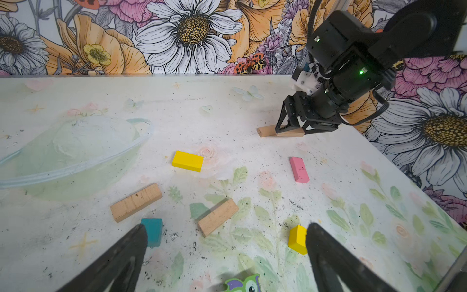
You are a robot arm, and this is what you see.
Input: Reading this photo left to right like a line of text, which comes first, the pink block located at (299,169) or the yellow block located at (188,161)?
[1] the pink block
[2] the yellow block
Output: [2]
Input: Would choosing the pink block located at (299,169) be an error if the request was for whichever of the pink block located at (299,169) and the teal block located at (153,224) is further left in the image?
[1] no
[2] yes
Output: [2]
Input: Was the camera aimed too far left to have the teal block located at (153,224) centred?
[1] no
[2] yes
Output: [1]
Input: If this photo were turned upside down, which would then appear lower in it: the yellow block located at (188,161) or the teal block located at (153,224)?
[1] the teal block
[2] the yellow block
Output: [2]
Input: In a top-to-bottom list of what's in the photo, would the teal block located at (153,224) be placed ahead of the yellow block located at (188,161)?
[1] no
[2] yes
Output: [1]
